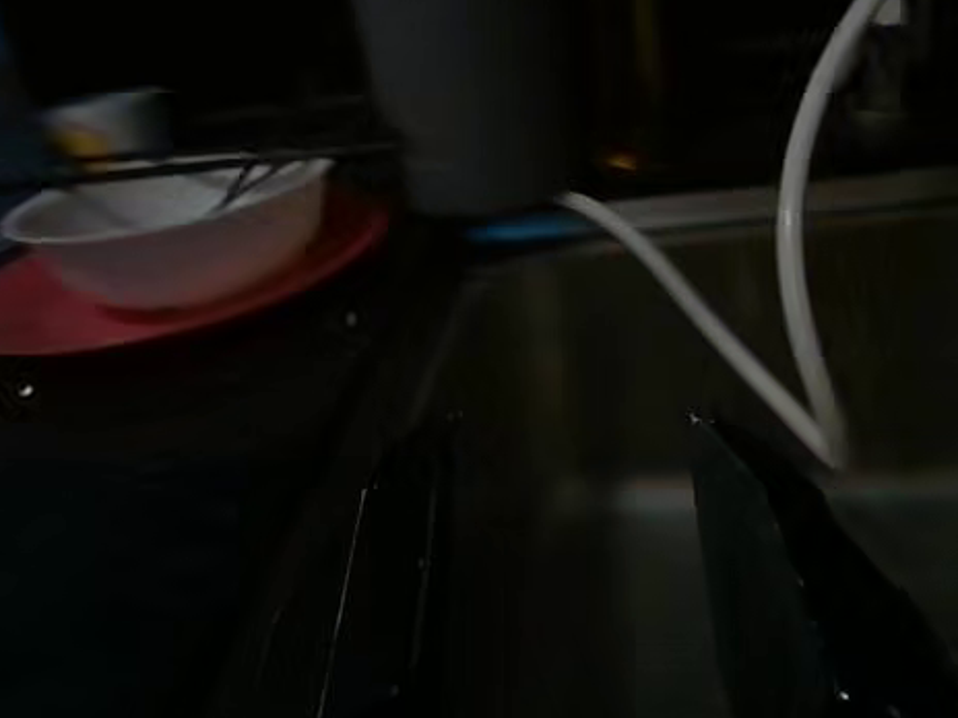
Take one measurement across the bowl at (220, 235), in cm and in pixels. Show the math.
Real size ≈ 12.3 cm
Edges: (41, 256), (318, 225)
Apparent size = √((318 − 41)² + (256 − 225)²) = 279 px
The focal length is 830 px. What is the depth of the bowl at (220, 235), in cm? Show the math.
Distance = focal length × real size ÷ apparent size = 830 × 12.3 ÷ 279 = 36.6 cm
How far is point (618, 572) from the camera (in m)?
0.512
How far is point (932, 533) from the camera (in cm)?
51.1
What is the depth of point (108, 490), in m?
0.272
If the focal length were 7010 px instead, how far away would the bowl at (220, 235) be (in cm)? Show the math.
Distance = focal length × real size ÷ apparent size = 7010 × 12.3 ÷ 279 = 309.0 cm
